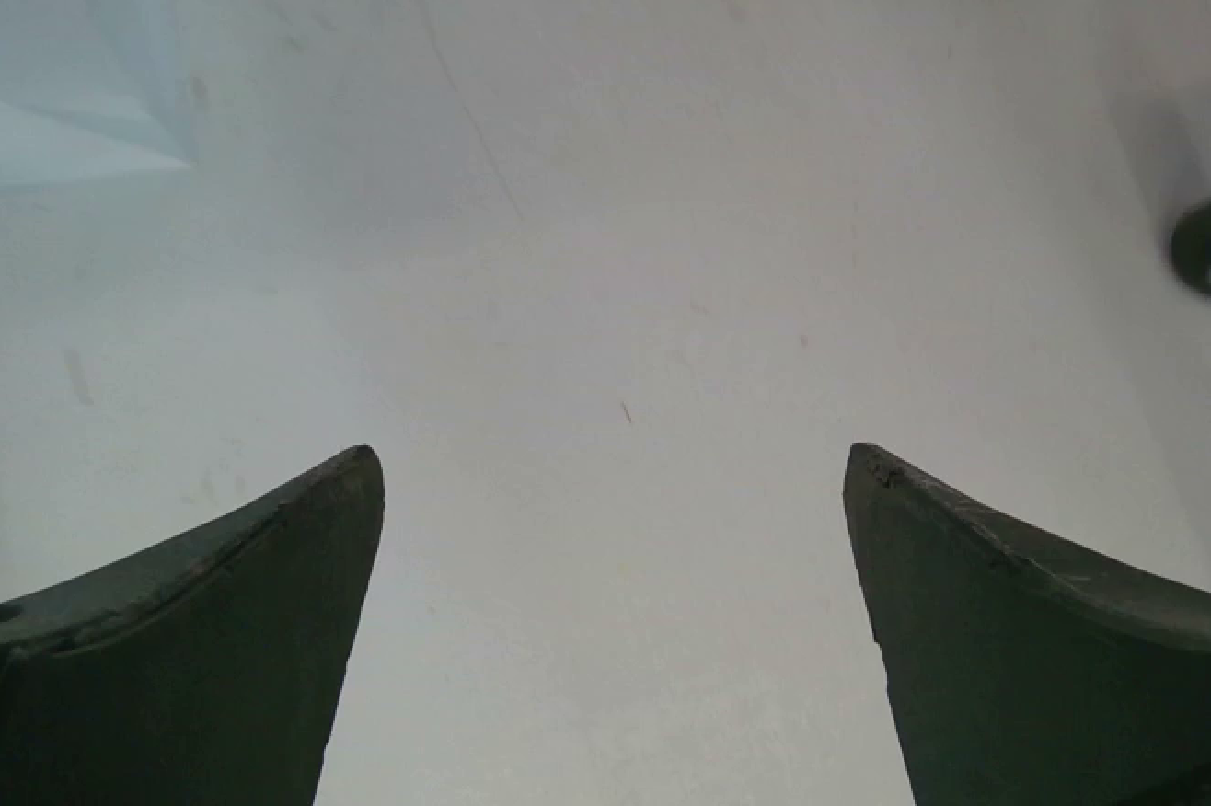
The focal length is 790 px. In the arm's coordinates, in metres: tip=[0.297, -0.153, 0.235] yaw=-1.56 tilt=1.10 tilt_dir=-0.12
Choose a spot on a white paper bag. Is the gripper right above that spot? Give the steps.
White paper bag: at (11, 87)
Going straight down, the gripper lands at: (499, 501)
Error right in the image: about -0.182 m
Error up in the image: about 0.141 m
Image right, in the arm's axes = (cos(yaw), sin(yaw)) = (cos(-1.56), sin(-1.56)) = (0.011, -1.000)
Image up, in the arm's axes = (-sin(yaw), cos(yaw)) = (1.000, 0.011)
Move = error right * image right + error up * image up = -0.182 * (0.011, -1.000) + 0.141 * (1.000, 0.011) = (0.139, 0.184) m
New position = tip + move = (0.297, -0.153) + (0.139, 0.184) = (0.436, 0.031) m
Length of the move = sqrt(0.139^2 + 0.184^2) = 0.231 m
Lined up (within 0.02 m)? 0.231 >= 0.02, so no
